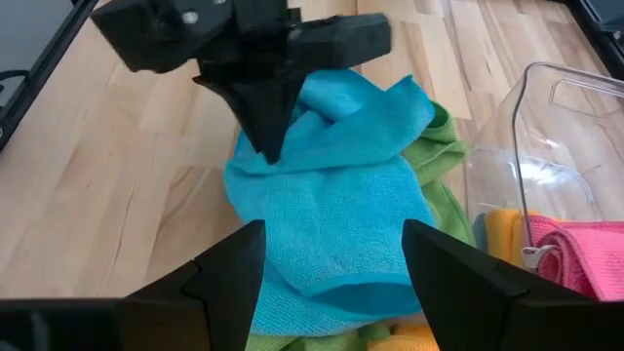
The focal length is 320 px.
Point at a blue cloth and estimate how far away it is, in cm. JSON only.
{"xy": [334, 198], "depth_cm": 23.4}
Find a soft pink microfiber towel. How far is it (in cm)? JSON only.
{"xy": [581, 264], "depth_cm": 17.3}
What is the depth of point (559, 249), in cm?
18.6
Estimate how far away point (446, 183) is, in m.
0.32
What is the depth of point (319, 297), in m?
0.20
